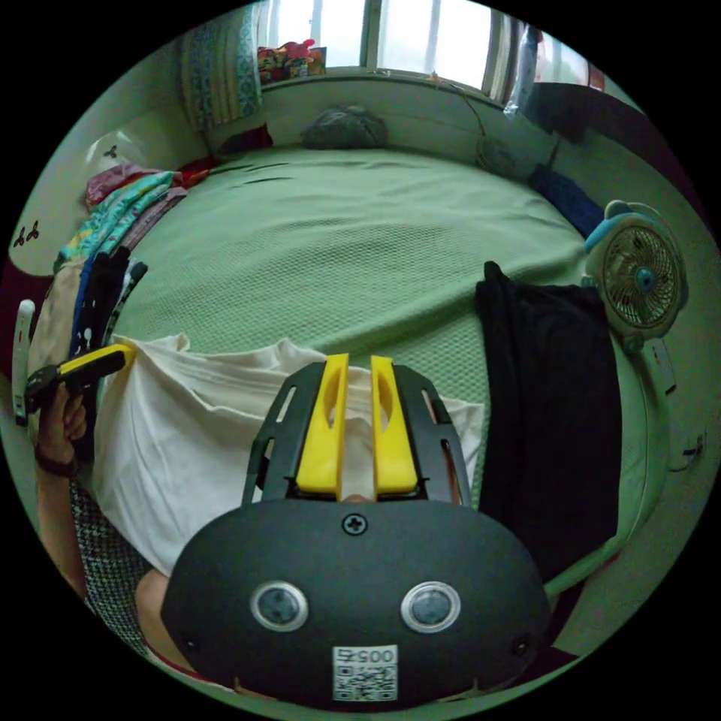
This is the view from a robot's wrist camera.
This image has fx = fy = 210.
> Camera-wise, the surface at (511, 375) or the surface at (508, 285), which is closer?
A: the surface at (508, 285)
B: the surface at (511, 375)
B
> The surface at (254, 209) and the surface at (532, 288): which of them is farther from the lens?
A: the surface at (532, 288)
B: the surface at (254, 209)
B
> How much further from the camera does the surface at (499, 224) appear to be than the surface at (442, 384)?
A: 12 centimetres
B: 17 centimetres
B
> Straight-line distance, the surface at (327, 281) to the surface at (532, 288)?
A: 29 centimetres
B: 58 centimetres
A
> What depth would a depth sensor at the camera report for the surface at (327, 281)?
A: 14 centimetres
B: 50 centimetres
C: 96 centimetres
D: 26 centimetres
D
